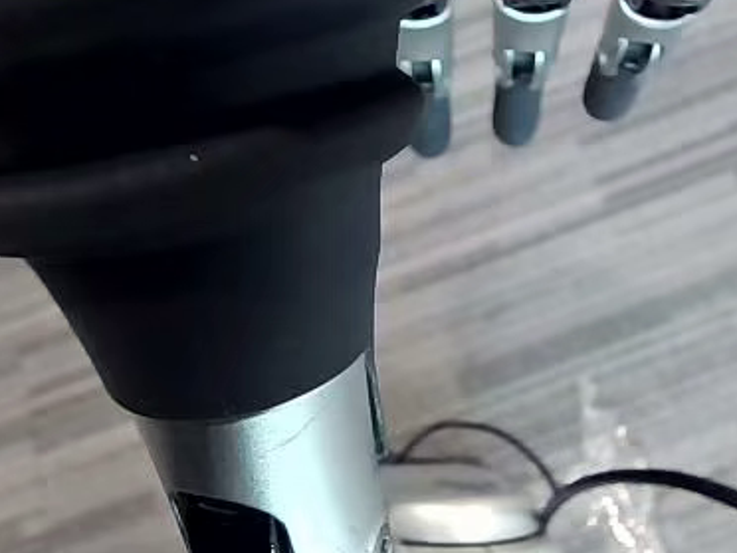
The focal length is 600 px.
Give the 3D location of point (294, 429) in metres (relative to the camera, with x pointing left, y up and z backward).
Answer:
(0.017, -0.035, -0.141)

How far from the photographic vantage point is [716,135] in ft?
1.910

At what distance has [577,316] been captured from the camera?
56.1cm

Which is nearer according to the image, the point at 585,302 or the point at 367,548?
the point at 367,548

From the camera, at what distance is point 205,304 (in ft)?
0.388

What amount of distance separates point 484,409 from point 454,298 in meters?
0.112

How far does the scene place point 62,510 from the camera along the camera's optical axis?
0.628 m

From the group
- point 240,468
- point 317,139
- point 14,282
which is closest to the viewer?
point 317,139

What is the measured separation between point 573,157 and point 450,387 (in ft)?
0.893

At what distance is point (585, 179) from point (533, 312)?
0.500 feet

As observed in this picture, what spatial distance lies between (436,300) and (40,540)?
45.8cm

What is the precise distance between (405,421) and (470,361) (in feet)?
0.275

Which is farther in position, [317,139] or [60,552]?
[60,552]

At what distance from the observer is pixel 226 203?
0.339 feet

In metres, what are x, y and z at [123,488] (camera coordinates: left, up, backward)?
(0.241, -0.210, -0.620)

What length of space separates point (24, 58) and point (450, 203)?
561 mm

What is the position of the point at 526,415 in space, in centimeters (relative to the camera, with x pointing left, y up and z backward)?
(-14.5, -12.7, -54.4)

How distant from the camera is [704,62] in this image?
60.8cm

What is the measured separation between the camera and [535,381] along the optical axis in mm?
552

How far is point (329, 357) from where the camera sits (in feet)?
0.446

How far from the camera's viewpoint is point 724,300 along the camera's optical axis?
0.535 meters

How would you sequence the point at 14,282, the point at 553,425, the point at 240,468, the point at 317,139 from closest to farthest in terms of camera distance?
the point at 317,139, the point at 240,468, the point at 553,425, the point at 14,282

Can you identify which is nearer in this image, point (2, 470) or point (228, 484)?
point (228, 484)
